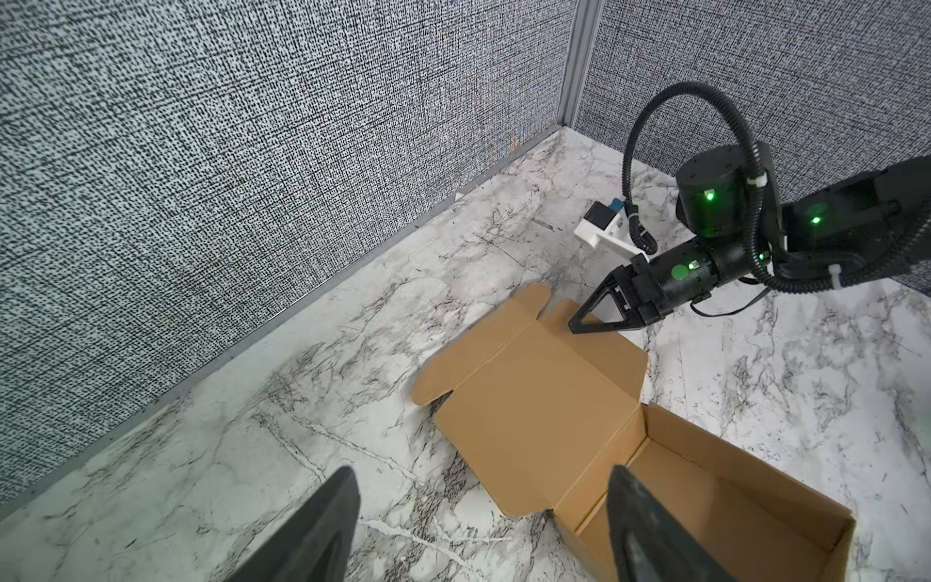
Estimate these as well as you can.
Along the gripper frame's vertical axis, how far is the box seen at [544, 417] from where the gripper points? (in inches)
6 in down.
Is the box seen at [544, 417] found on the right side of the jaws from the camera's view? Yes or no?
Yes.
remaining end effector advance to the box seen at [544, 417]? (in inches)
Around 7 in.
